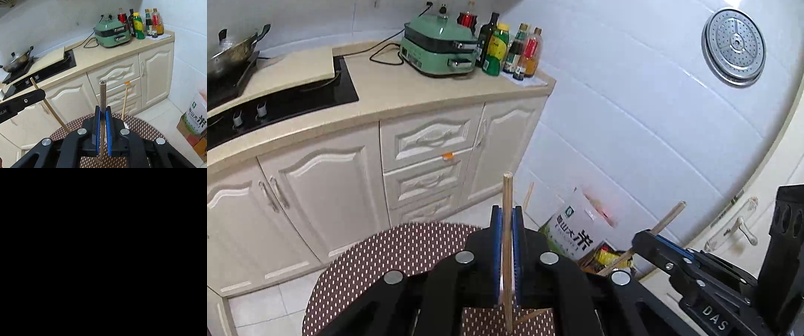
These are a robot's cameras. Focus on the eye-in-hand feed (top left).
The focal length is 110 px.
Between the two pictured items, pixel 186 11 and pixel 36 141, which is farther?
pixel 36 141

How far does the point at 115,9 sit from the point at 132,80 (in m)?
0.810

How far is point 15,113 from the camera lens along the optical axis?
0.323 feet

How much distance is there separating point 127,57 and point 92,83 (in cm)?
31.1

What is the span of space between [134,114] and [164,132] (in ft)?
1.320

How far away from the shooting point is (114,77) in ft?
2.777

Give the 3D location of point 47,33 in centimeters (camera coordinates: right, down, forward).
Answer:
(-58.5, -52.3, 100.9)

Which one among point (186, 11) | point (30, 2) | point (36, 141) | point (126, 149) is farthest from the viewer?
point (36, 141)

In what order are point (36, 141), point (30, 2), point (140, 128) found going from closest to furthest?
point (140, 128), point (30, 2), point (36, 141)

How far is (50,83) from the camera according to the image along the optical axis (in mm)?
706

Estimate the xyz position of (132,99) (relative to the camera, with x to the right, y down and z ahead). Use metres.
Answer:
(0.272, 0.147, 1.052)

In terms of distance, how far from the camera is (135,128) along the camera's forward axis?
410mm

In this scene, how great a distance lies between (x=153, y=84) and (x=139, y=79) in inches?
8.03

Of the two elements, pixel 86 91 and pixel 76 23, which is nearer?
pixel 86 91

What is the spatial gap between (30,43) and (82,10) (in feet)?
2.147

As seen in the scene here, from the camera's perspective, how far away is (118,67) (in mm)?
808

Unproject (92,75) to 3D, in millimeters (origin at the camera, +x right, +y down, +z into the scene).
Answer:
(-74, -57, 782)

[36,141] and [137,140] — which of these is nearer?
[137,140]

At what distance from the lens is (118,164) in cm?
31.5

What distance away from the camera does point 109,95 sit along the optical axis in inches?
36.48

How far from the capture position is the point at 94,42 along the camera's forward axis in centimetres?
110.3

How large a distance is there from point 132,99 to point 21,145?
55.87 inches

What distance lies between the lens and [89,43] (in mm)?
1133
